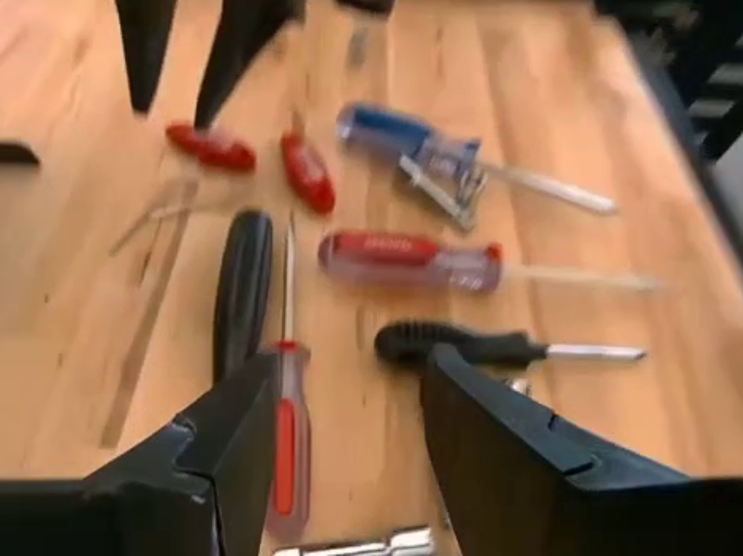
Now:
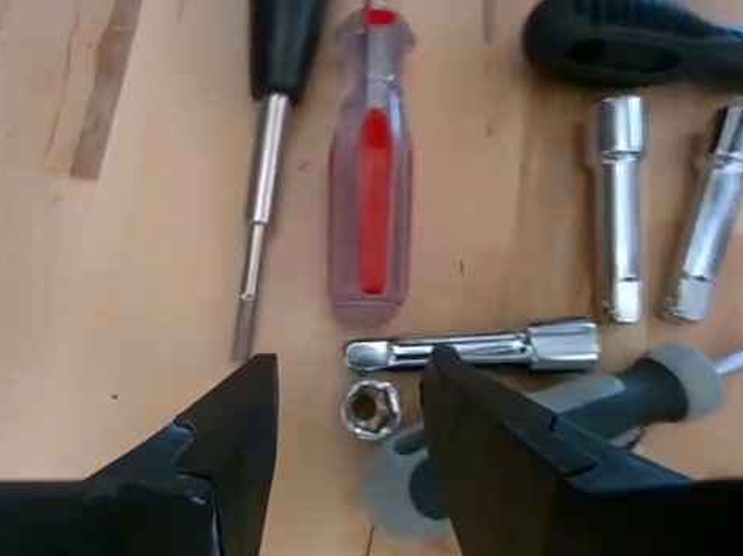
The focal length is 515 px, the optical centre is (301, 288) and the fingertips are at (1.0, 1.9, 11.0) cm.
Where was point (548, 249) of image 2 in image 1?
[406, 478]
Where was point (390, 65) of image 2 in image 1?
[295, 372]
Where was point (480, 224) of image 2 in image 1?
[361, 464]
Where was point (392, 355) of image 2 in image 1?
out of view
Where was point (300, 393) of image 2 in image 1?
out of view
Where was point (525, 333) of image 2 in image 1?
[386, 537]
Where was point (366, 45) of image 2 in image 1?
[280, 361]
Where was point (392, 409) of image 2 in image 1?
out of view
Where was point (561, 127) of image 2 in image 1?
[409, 397]
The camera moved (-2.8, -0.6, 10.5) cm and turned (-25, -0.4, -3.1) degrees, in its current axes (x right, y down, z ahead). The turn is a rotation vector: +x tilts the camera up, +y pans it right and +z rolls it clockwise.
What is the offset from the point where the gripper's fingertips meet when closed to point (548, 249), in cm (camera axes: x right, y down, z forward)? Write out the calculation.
In image 1: (406, 478)
Lens distortion: small
Corrected for the turn = (406, 478) rotated by (25, 0.4, 3.1) degrees = (399, 251)
Shift in x = 399 - 548 = -149 px
Pixels from centre = 399 - 301 = 98 px
Depth = (focal length * move right - pixels from centre * move ahead) / shift = (515 * (-2.8) - 98 * 10.5) / (-149) = (-1442 - 1029) / (-149) = -2471 / (-149) = 16.6 cm
Right of the camera = (x - centre x) * depth / focal length = (548 - 301) * 16.6 / 515 = 8.0 cm
Down from the camera = (y - centre y) * depth / focal length = (249 - 288) * 16.6 / 515 = -1.3 cm
Offset = (right, down, depth) - fingertips = (8.0, -1.3, 16.6) - (1.0, 1.9, 11.0) = (7.0, -3.2, 5.6) cm
Between the fingers? no
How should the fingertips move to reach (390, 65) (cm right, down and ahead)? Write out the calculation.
In image 1: (295, 372)
Lens distortion: small
Corrected for the turn = (295, 372) rotated by (25, 0.4, 3.1) degrees = (300, 143)
Shift in x = 300 - 390 = -90 px
Pixels from centre = 300 - 301 = -1 px
Depth = (focal length * move right - pixels from centre * move ahead) / shift = (515 * (-2.8) - (-1) * 10.5) / (-90) = (-1442 - (-10.5)) / (-90) = -1431.5 / (-90) = 15.9 cm
Right of the camera = (x - centre x) * depth / focal length = (390 - 301) * 15.9 / 515 = 2.7 cm
Down from the camera = (y - centre y) * depth / focal length = (65 - 288) * 15.9 / 515 = -6.9 cm
Offset = (right, down, depth) - fingertips = (2.7, -6.9, 15.9) - (1.0, 1.9, 11.0) = (1.7, -8.8, 4.9) cm
Between the fingers? no
